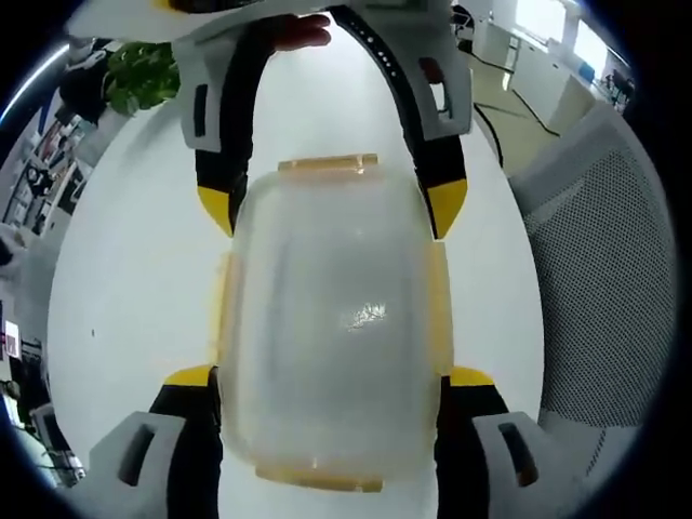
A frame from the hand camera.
Query: Measure how much further back point (505, 292) is relative to point (396, 72). Round it. Say it as you would aloud.
Result: Nine centimetres.
Query: Camera distance of point (457, 109)? Round it. Say it as you would aloud.
Result: Eight centimetres.
Query: How far from the camera would you say point (455, 95) is? Round it. Say it as you would aloud.
Result: Seven centimetres.
Query: Which of point (517, 251) or point (330, 123) is the shorter distance from the camera?
Result: Point (517, 251).
Query: is the camera less than 4 centimetres away from point (409, 107)
Result: Nope.
Query: If you stretched a string from point (455, 95) straight to point (409, 107), how long would it be? Round it. Say it as you would aloud.
Result: Two centimetres.
